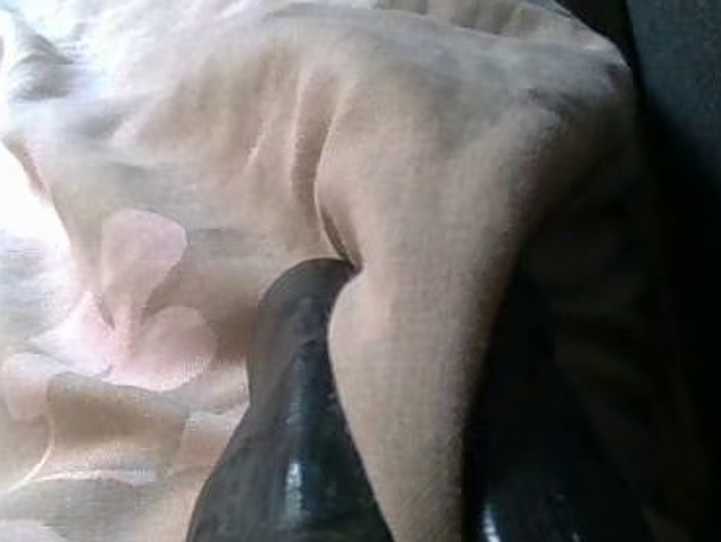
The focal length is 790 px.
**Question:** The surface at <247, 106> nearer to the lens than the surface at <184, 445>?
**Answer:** no

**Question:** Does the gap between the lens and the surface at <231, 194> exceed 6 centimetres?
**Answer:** yes

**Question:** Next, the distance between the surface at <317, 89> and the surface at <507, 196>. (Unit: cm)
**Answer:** 4.5

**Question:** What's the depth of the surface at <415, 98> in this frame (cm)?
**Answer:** 8.9

